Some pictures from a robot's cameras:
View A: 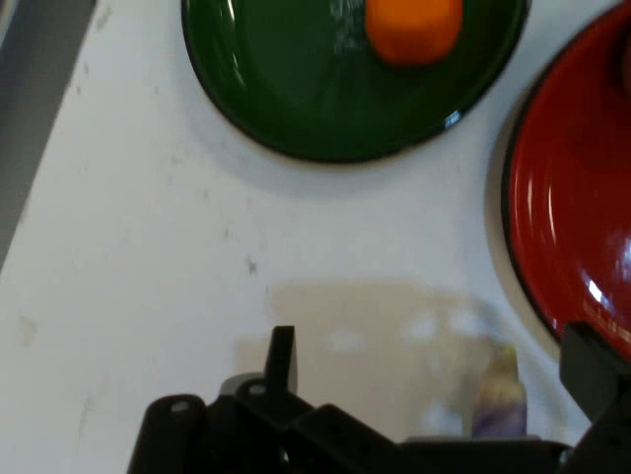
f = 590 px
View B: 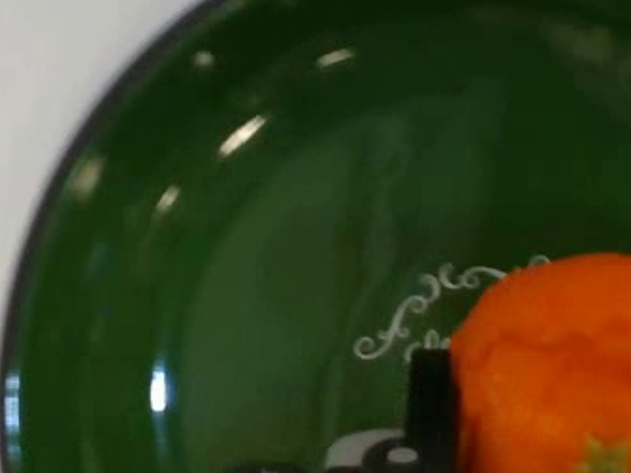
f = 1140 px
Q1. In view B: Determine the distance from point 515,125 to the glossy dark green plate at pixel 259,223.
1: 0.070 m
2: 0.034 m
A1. 1

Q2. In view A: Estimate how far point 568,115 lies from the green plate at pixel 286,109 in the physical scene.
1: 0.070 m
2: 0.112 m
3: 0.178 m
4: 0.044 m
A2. 3

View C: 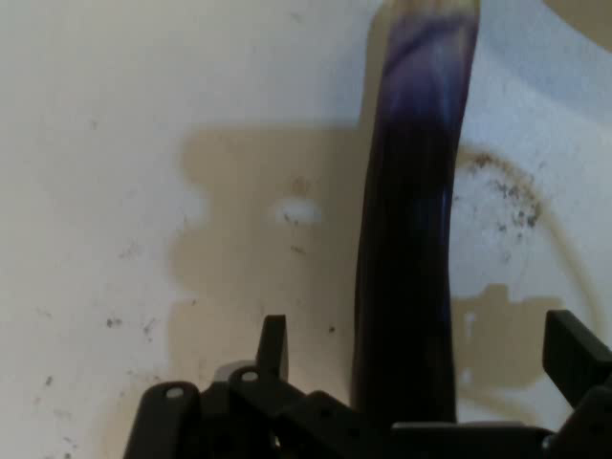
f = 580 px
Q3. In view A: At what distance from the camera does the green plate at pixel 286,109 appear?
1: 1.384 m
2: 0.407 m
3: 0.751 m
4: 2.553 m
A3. 2

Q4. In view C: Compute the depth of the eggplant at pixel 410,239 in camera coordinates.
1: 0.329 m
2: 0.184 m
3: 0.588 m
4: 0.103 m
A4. 2

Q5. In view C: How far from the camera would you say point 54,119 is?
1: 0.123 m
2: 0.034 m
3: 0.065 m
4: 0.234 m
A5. 4

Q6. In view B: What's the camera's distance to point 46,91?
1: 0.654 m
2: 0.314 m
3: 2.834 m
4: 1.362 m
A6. 2

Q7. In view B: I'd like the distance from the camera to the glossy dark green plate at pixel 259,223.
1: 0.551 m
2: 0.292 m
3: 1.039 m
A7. 2

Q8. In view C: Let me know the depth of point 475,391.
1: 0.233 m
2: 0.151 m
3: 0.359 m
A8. 1

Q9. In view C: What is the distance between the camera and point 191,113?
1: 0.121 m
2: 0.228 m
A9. 2

